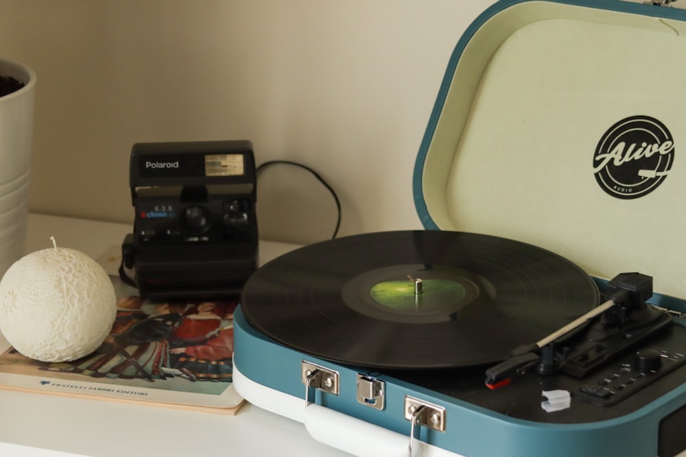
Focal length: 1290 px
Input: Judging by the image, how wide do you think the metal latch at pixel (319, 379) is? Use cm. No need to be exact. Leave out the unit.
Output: 3
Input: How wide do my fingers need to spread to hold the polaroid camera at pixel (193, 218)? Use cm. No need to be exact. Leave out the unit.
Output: 11
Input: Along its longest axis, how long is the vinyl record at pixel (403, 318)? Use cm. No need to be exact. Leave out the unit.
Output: 30
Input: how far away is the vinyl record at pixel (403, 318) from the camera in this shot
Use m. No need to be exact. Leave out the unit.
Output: 1.04
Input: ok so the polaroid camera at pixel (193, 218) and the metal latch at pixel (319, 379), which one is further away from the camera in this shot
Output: polaroid camera
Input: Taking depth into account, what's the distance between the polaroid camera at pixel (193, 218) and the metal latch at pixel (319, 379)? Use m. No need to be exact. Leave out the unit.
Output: 0.30
